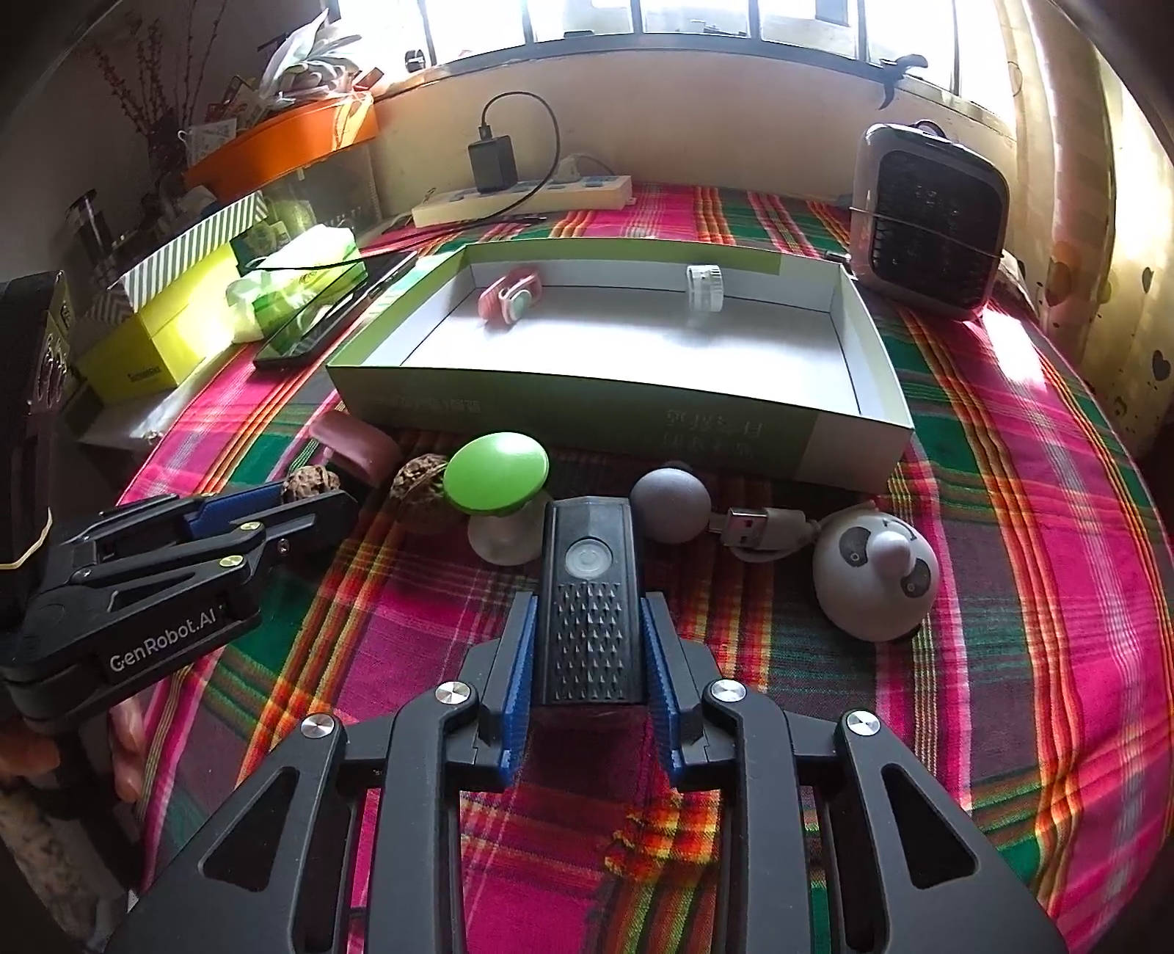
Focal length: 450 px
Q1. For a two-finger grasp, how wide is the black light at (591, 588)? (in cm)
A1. That'd be about 2.5 centimetres.

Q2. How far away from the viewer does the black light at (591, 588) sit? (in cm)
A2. It's roughly 11.3 centimetres from the lens.

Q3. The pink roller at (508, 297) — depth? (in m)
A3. Close to 0.238 metres.

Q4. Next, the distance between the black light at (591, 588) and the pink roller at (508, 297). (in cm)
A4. It's about 19.0 centimetres.

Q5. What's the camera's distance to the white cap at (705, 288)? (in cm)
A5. The camera is 21.6 centimetres from the white cap at (705, 288).

